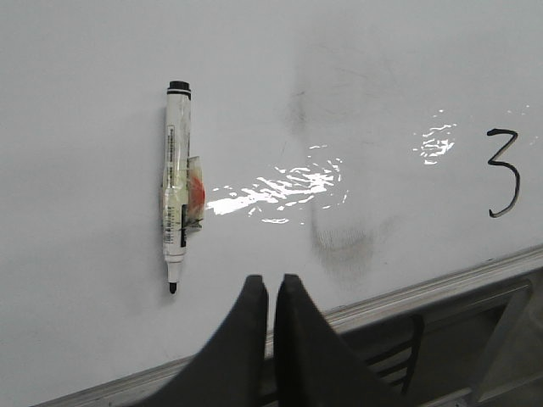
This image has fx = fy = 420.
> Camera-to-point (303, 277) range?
311 mm, roughly.
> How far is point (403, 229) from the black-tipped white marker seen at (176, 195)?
approx 177 mm
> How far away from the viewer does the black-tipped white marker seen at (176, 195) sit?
The black-tipped white marker seen at (176, 195) sits about 269 mm away.
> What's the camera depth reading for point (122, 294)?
Approximately 284 mm.
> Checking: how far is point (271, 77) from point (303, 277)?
Roughly 149 mm.
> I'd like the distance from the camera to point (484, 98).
Estimated at 341 mm.
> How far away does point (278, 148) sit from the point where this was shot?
Estimated at 306 mm.
